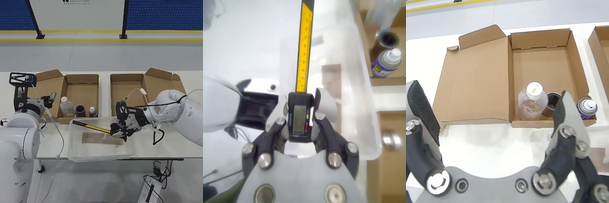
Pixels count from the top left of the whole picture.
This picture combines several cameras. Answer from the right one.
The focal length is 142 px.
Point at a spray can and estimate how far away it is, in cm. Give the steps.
Pixel: (586, 106)
Opposite edges: (583, 97), (591, 116)
Size in pixels = √((591 - 583)² + (116 - 97)²) = 21 px
Real size ≈ 4.7 cm
Depth = focal length · real size / size in pixels = 142 · 4.7 / 21 = 31.8 cm
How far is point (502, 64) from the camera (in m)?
0.458
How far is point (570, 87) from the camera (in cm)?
45.0
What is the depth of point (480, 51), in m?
0.526
